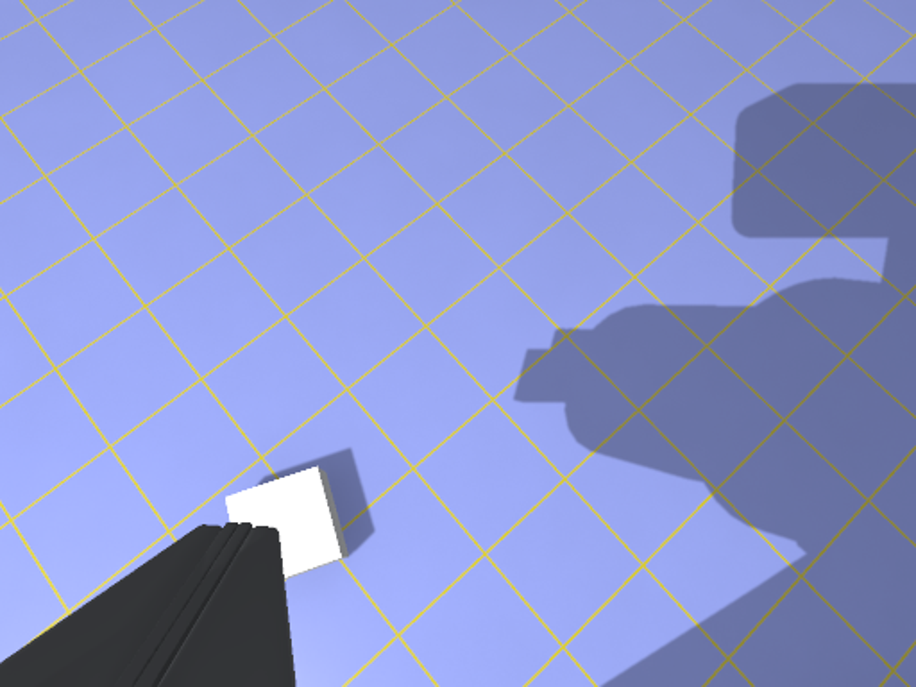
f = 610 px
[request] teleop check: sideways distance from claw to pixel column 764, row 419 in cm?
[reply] 12.8 cm right
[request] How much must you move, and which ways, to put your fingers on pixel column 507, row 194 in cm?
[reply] 4.3 cm right, then 4.0 cm up, then 16.7 cm forward
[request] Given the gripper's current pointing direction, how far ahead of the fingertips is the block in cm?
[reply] 8.4 cm
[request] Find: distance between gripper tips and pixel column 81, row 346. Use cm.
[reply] 16.2 cm
